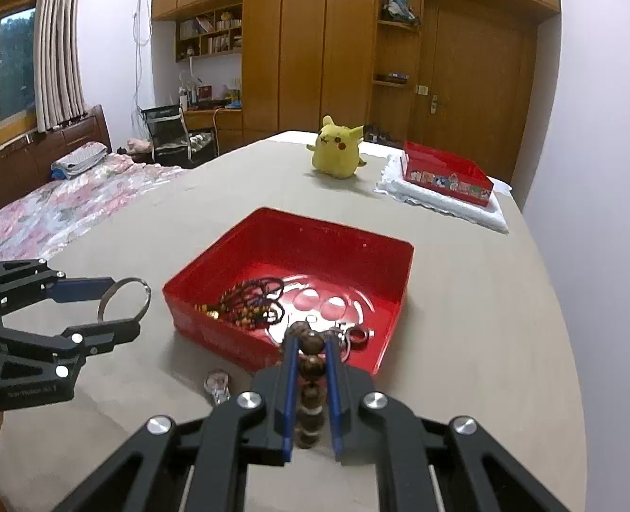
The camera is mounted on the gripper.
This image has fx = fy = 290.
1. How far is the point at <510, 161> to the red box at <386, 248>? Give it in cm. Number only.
259.2
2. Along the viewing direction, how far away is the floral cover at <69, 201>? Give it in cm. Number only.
141.2
